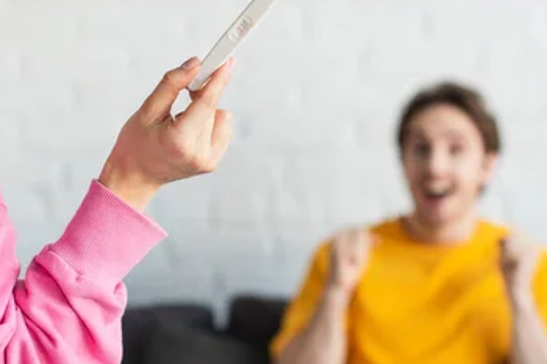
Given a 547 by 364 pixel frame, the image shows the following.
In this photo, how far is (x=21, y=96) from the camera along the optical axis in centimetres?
230

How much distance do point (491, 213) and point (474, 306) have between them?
35 cm

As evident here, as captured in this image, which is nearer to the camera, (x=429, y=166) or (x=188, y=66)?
(x=188, y=66)

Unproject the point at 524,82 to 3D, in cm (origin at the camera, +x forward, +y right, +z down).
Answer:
(214, 51, -20)

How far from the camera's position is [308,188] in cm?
223

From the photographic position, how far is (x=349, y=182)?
2.22 meters

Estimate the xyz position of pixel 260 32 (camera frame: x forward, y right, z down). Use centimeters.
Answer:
(219, -3, -31)

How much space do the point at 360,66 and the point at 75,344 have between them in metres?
1.57

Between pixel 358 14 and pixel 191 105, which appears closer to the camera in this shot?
pixel 191 105

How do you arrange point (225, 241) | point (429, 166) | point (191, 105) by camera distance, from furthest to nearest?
point (225, 241), point (429, 166), point (191, 105)

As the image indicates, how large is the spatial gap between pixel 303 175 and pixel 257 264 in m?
0.23

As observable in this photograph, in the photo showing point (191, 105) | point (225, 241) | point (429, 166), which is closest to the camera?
point (191, 105)

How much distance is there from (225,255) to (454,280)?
57 centimetres

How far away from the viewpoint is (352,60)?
2.18 m

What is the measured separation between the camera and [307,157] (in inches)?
87.3

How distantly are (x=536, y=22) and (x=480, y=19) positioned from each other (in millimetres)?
111

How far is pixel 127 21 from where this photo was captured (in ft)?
7.34

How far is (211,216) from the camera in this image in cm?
228

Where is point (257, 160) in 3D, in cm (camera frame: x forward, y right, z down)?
(223, -4, -5)

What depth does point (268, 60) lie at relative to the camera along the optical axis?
219 cm

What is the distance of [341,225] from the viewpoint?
2.24 metres

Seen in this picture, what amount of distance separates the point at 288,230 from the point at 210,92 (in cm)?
156

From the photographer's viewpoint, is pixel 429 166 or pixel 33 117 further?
pixel 33 117
